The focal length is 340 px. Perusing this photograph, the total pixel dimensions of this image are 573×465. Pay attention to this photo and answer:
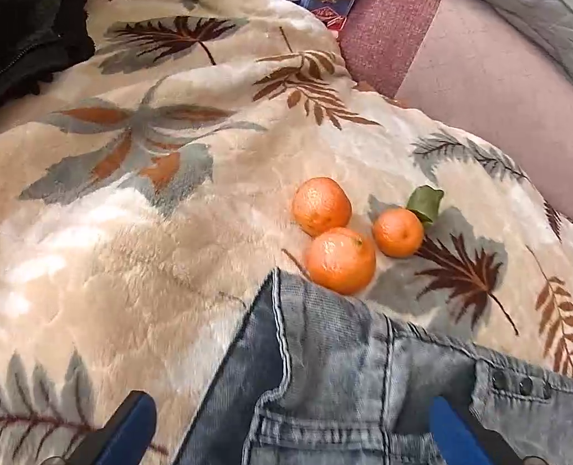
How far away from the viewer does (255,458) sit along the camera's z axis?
0.373 ft

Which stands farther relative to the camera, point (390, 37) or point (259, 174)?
point (390, 37)

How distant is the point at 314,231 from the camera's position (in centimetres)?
20.1

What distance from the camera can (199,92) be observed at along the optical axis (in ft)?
0.775

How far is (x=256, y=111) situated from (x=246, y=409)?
8.12 inches

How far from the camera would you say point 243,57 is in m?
0.287

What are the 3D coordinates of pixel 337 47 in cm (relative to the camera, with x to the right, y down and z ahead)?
(6.3, -24.2, 38.9)

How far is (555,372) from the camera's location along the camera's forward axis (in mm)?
216

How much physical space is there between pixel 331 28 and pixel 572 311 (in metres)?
0.444

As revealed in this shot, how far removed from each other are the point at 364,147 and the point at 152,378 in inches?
9.80

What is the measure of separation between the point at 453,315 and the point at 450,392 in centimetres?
6.3

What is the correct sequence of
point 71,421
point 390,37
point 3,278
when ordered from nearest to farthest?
point 71,421 < point 3,278 < point 390,37

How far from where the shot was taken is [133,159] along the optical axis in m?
0.202

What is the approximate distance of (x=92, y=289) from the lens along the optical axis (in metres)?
0.129

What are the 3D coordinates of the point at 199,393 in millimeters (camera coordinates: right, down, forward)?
(-39, 70, 135)

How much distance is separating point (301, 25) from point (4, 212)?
1.151 ft

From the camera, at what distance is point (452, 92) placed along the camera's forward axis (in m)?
0.378

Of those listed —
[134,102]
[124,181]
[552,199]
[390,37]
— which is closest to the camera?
[124,181]

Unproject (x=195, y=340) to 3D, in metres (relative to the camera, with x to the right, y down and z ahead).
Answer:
(-0.042, 0.049, 0.146)

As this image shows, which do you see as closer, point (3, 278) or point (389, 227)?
point (3, 278)

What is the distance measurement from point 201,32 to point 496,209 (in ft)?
1.130

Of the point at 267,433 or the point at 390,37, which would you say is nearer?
the point at 267,433

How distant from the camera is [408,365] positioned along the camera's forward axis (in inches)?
6.27
